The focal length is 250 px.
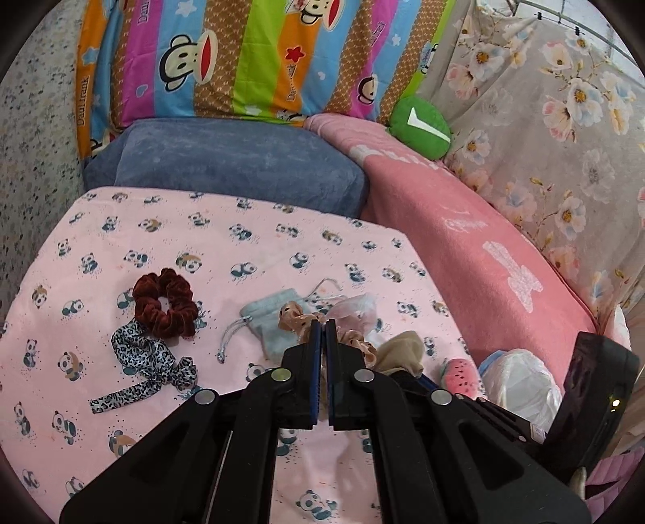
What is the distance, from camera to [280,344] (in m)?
0.23

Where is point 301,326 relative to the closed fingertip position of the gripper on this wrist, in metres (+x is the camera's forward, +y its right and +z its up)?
(0.012, -0.013, -0.003)

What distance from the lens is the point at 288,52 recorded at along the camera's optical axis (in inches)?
24.05

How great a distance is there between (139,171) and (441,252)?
2.334 ft

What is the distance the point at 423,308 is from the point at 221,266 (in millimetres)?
304

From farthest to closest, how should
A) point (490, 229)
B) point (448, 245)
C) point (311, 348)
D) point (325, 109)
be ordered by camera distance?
point (325, 109) → point (490, 229) → point (448, 245) → point (311, 348)

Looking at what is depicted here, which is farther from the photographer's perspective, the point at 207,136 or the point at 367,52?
the point at 367,52

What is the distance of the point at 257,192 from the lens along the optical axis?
555 mm

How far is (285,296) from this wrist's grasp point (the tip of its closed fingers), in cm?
15.6

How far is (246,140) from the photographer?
653 mm

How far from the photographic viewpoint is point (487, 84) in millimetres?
762

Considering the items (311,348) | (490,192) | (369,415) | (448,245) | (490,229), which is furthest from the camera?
(490,192)

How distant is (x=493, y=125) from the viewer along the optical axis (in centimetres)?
83.3

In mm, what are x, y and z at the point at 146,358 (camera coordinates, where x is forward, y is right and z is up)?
(168, -158, -86)

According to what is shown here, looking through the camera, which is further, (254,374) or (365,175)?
(365,175)

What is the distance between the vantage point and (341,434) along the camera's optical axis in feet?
0.64

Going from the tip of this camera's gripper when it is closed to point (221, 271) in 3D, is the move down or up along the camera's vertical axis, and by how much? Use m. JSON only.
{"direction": "up", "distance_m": 0.023}

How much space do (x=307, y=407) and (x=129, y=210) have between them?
40.3 centimetres

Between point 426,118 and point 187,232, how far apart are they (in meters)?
1.23

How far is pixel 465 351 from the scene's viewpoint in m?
0.33

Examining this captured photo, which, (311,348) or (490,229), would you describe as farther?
(490,229)

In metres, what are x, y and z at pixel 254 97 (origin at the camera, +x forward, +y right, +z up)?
(0.710, -0.242, 0.577)

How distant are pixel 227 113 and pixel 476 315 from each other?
97.1 cm

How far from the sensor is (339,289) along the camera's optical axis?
335 millimetres

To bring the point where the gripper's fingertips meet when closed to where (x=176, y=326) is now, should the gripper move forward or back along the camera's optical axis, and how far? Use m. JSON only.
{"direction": "forward", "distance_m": 0.066}

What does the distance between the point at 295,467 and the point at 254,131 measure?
2.835ft

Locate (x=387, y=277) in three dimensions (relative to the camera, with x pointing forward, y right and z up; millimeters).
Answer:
(388, 102, -25)
